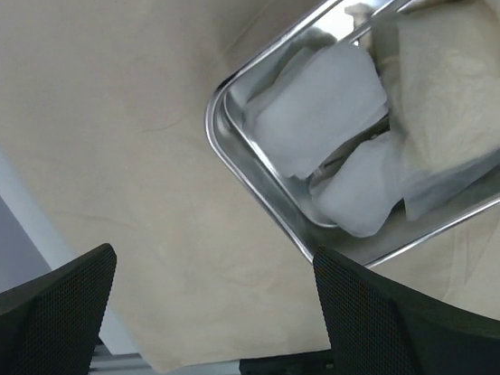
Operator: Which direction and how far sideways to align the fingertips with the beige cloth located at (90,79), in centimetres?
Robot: 9.4 centimetres left
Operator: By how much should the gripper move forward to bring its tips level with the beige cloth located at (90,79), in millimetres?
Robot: ~161 millimetres
